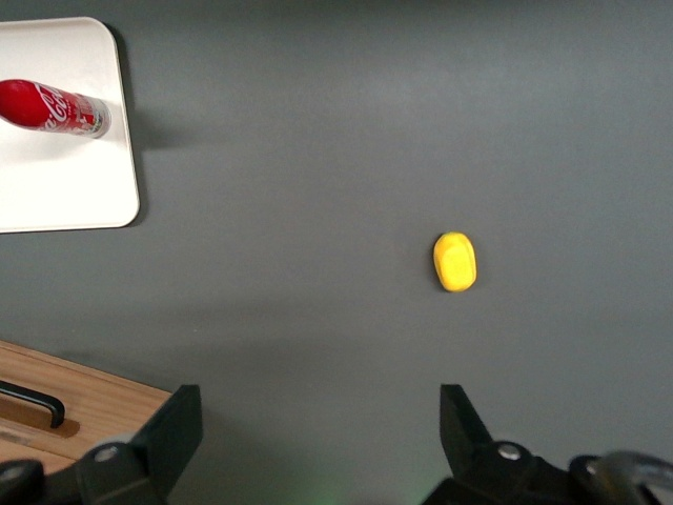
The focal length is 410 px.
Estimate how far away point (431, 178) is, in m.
0.544
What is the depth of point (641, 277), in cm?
56.4
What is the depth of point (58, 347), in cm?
60.6
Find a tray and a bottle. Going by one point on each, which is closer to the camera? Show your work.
Tray: pixel (74, 178), depth ≈ 55.4 cm
Bottle: pixel (52, 107), depth ≈ 44.1 cm
Depths: 44.1 < 55.4
Closer: bottle
